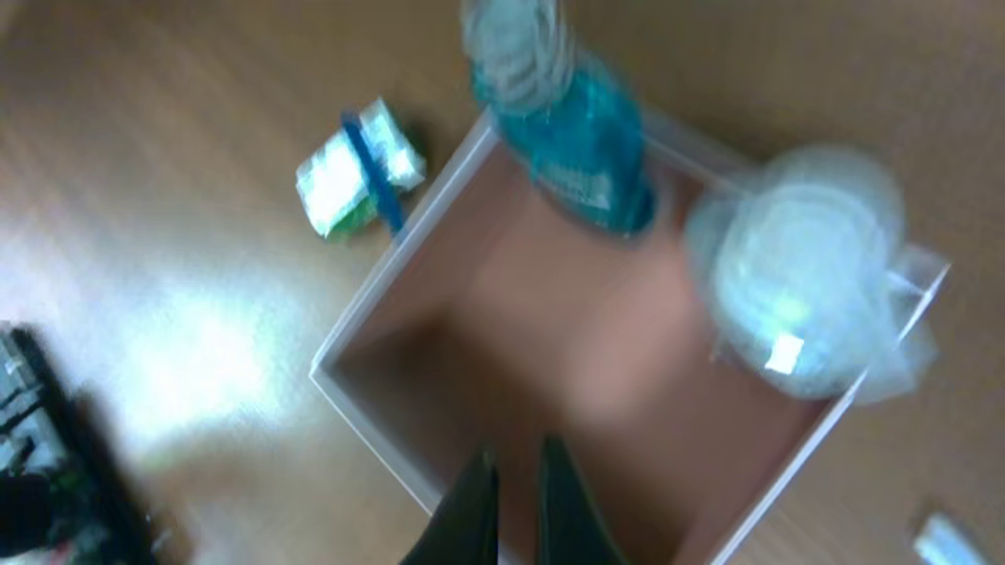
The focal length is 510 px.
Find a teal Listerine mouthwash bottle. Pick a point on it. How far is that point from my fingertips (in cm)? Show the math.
Where the fingertips would meet: at (497, 468), depth: about 9.5 cm
Teal Listerine mouthwash bottle: at (553, 94), depth: about 17.6 cm
Ahead = object depth - fingertip depth = 17.6 - 9.5 = 8.1 cm
Right of the fingertips: about 1.9 cm
Down from the fingertips: about -9.9 cm
Distance = sqrt(ahead^2 + right^2 + down^2) = sqrt(8.1^2 + 1.9^2 + (-9.9)^2) = 12.9 cm
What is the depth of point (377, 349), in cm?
30.5
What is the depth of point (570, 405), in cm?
30.2
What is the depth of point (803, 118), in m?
0.289
